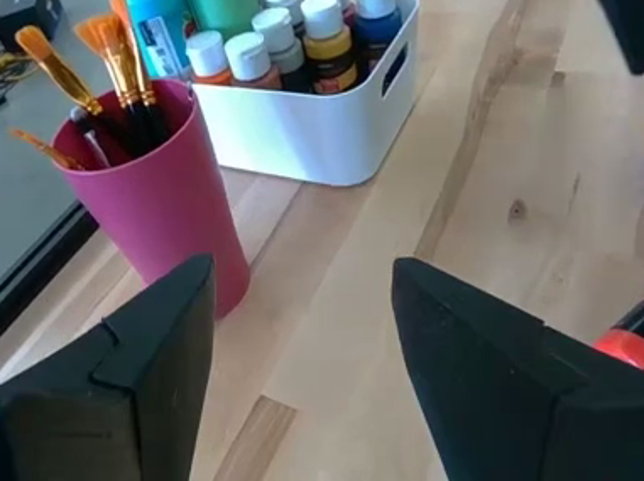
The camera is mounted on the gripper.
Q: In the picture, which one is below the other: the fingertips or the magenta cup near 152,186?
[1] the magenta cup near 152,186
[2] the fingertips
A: 2
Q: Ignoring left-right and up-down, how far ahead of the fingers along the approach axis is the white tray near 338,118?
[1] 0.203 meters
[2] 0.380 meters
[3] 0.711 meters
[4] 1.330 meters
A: 1
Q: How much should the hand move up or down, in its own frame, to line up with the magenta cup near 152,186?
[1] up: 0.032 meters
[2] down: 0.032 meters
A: 2
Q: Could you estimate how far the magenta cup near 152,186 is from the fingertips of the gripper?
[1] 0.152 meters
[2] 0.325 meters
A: 1
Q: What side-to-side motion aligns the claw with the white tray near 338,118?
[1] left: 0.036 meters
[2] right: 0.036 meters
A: 2
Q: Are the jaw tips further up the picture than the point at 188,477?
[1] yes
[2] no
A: 1
